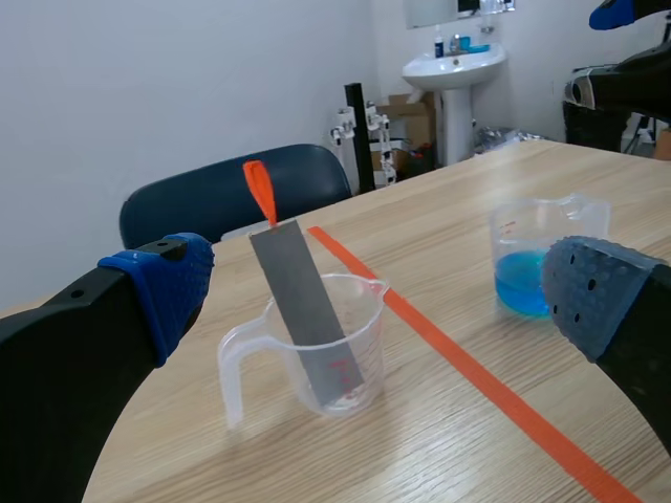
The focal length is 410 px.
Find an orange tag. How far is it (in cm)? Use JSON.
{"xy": [259, 189], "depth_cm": 33.4}
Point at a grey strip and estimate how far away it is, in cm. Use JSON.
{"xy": [299, 299], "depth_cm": 33.4}
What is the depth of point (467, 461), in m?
0.277
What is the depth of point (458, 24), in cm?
236.1
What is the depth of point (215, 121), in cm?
138.5
